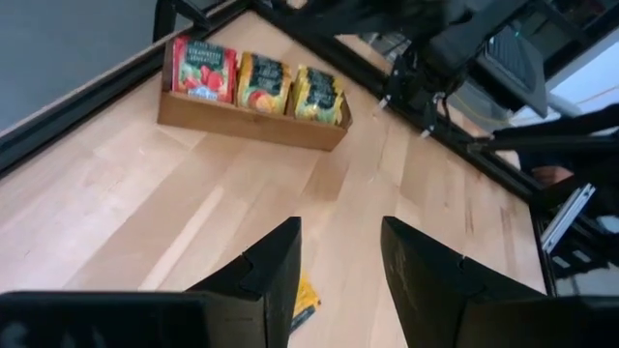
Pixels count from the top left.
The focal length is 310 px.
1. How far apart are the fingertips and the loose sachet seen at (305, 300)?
Roughly 24.6 cm
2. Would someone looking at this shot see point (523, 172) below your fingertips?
No
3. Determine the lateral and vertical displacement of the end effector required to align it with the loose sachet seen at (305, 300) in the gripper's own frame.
1.9 cm left, 17.9 cm down
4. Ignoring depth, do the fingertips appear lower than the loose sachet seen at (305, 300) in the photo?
No
